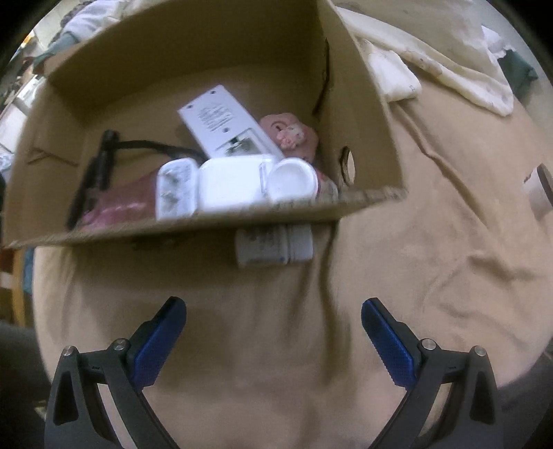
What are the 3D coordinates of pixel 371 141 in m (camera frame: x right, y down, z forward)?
(0.042, -0.043, 0.078)

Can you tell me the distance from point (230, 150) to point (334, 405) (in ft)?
0.647

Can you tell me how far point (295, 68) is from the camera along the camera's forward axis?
0.163 meters

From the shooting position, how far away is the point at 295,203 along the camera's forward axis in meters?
0.061

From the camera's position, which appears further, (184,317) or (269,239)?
(269,239)

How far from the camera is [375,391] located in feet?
0.360

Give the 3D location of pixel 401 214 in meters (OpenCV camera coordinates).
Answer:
(0.100, -0.020, 0.147)

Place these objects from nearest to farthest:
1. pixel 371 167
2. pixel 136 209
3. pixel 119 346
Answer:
1. pixel 119 346
2. pixel 371 167
3. pixel 136 209

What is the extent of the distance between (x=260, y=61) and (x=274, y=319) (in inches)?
9.47

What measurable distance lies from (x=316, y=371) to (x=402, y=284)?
0.086 m

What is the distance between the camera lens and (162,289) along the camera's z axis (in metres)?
0.140

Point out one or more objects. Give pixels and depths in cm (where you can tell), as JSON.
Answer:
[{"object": "dark lid", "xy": [546, 182]}, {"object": "white remote", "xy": [227, 124], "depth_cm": 14.3}, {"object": "white pill bottle", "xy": [272, 245], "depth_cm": 12.7}, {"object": "pink toy", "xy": [290, 135], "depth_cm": 14.3}, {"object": "open cardboard box", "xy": [214, 222]}, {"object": "white-capped bottle", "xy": [294, 180], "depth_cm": 9.7}]

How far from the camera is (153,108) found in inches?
6.47

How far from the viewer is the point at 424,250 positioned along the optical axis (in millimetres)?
137

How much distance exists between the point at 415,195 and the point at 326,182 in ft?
0.351

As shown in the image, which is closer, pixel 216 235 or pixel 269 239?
pixel 269 239

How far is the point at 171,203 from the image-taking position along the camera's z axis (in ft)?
0.393

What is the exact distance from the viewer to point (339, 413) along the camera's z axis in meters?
0.107
